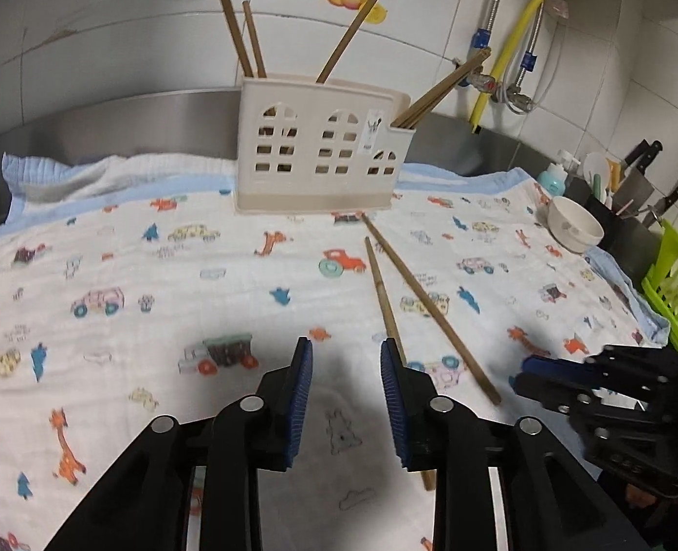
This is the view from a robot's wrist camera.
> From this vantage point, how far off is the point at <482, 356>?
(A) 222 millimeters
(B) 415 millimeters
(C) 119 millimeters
A
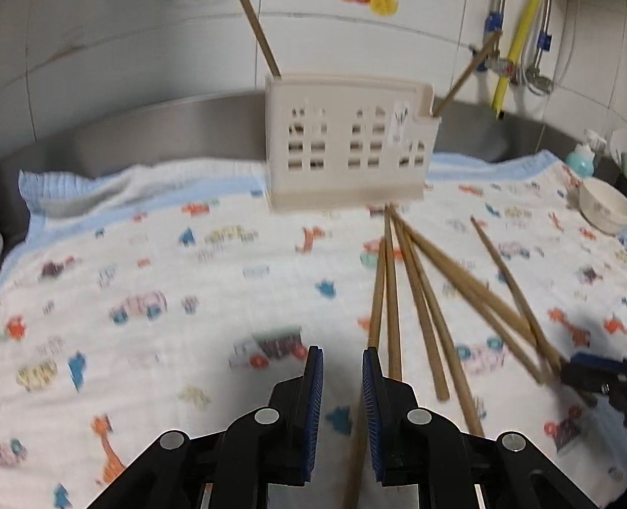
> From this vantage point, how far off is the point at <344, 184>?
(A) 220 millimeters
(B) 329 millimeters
B
